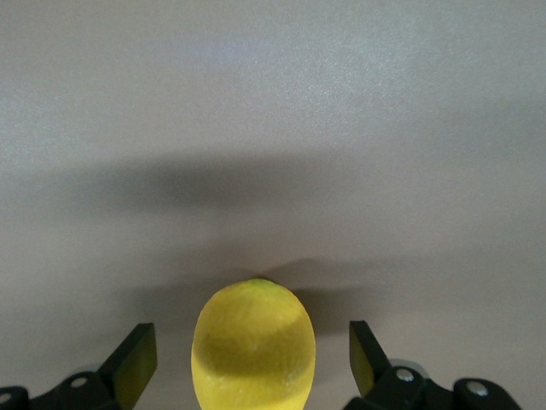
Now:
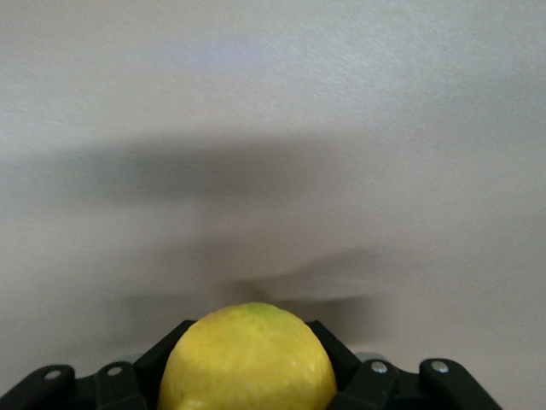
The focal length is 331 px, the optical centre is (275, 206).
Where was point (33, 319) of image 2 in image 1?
[52, 309]
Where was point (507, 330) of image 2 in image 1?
[454, 319]
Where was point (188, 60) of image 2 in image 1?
[185, 96]
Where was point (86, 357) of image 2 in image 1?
[96, 343]
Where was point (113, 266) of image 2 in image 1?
[121, 264]
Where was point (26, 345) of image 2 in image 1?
[45, 332]
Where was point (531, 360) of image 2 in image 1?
[475, 345]
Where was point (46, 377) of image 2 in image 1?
on the gripper
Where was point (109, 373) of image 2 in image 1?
on the gripper
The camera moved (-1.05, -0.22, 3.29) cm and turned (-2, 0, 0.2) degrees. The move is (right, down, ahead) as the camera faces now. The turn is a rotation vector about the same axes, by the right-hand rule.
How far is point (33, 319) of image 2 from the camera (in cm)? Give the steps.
In image 1: (52, 309)
Lens distortion: small
Corrected for the turn = (52, 309) rotated by (2, 0, -0.2) degrees = (55, 297)
Parallax in x = 55 - 33 = 22 px
Pixels from centre = 55 - 275 = -220 px
Depth = (focal length · move right - pixels from centre · move ahead) / parallax = (331 · (-1.05) - (-220) · 3.29) / 22 = (-347.55 - (-723.8)) / 22 = 376.25 / 22 = 17.1 cm
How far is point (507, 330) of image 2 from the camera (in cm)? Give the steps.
In image 1: (454, 319)
Lens distortion: small
Corrected for the turn = (454, 319) rotated by (2, 0, -0.2) degrees = (452, 306)
Parallax in x = 452 - 507 = -55 px
Pixels from centre = 452 - 275 = 177 px
Depth = (focal length · move right - pixels from centre · move ahead) / parallax = (331 · (-1.05) - 177 · 3.29) / (-55) = (-347.55 - 582.33) / (-55) = -929.88 / (-55) = 16.9 cm
